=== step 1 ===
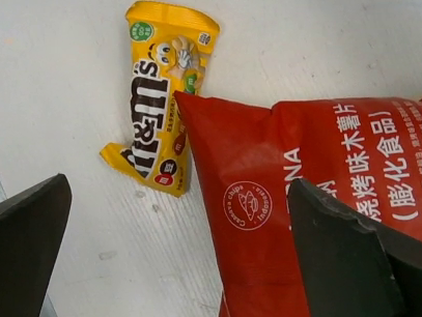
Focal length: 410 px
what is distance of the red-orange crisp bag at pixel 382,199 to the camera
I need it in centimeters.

That's 19.5 cm.

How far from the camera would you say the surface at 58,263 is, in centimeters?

30.7 cm or so.

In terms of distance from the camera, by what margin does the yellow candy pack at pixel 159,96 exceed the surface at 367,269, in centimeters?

17.6 cm farther.

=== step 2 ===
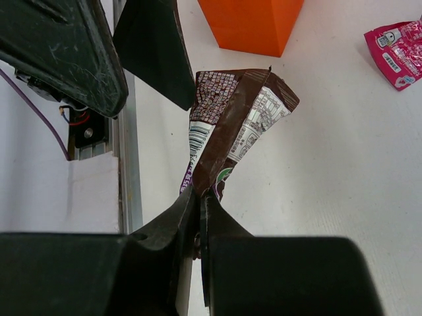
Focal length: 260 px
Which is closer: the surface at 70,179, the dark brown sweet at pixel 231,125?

The dark brown sweet at pixel 231,125, I think.

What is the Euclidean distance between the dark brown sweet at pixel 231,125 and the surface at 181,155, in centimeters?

28.2 cm

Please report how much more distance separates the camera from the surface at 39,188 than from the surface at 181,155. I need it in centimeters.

by 8.9 cm

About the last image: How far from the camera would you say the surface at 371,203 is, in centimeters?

Depth: 30.7 cm.

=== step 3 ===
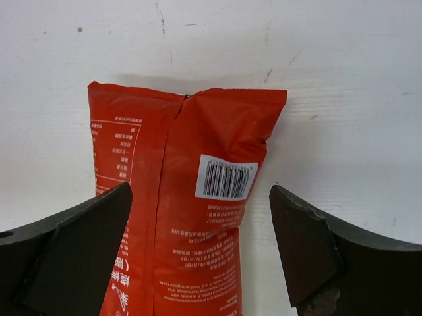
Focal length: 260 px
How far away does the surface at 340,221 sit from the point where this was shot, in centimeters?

Roughly 9.0 cm from the viewpoint.

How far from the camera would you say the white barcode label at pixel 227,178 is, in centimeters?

Maybe 20.0 cm.

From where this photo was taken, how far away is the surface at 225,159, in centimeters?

The camera is 20.0 cm from the surface at 225,159.

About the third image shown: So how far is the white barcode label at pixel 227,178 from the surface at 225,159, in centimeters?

I'd say 1.4 cm.

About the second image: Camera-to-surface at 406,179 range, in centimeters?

Around 30.2 cm.

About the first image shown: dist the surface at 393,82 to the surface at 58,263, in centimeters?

It comes to 27.5 cm.

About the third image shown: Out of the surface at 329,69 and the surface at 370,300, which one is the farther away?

Probably the surface at 329,69.

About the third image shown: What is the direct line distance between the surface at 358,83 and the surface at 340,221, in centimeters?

About 18.7 cm, straight-line.

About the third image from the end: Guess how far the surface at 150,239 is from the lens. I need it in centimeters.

Its depth is about 29.9 cm.

